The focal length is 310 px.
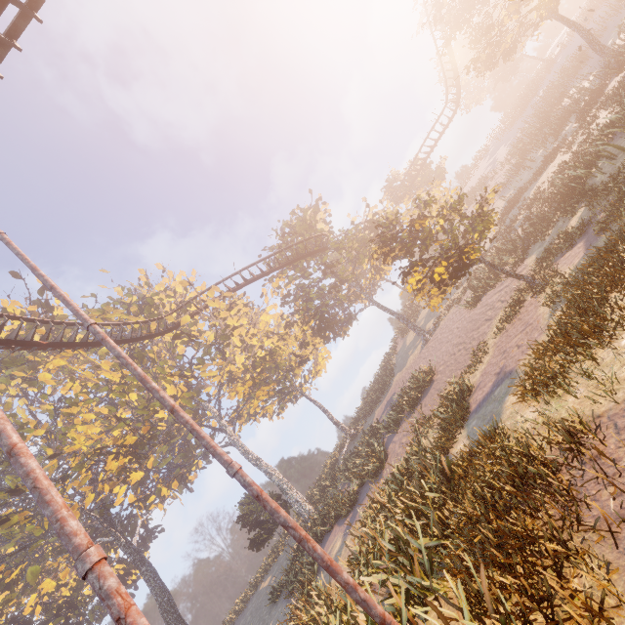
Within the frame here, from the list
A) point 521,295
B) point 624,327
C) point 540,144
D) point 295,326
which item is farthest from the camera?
point 295,326

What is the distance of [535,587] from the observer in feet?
12.3

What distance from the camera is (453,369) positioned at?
18.0m

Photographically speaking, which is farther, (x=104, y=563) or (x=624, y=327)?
(x=624, y=327)

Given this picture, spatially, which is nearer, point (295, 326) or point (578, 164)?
point (578, 164)

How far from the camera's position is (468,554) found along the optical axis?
208 inches

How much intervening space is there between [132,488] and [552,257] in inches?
1312

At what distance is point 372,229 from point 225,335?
60.4 feet

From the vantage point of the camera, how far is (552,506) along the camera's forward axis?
4.24 m

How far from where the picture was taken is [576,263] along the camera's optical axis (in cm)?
1070

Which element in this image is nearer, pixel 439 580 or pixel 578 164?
pixel 439 580

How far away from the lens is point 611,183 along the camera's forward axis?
11.6 m

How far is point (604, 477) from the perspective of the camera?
4188mm

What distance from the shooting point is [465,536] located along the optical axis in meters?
5.77

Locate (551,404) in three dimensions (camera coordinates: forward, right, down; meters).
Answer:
(6.19, 4.73, 1.83)

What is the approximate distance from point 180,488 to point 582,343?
1736 inches

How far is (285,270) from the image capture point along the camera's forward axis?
3228 centimetres

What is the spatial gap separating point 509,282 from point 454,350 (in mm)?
4945

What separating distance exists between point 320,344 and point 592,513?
37.1 m

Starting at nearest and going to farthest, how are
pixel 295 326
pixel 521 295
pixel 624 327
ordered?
1. pixel 624 327
2. pixel 521 295
3. pixel 295 326

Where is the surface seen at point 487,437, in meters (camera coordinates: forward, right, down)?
(7.38, 4.14, 2.96)

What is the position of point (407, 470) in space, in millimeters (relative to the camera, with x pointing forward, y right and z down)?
(13953, 4251, 7042)

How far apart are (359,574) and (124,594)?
30.8 feet
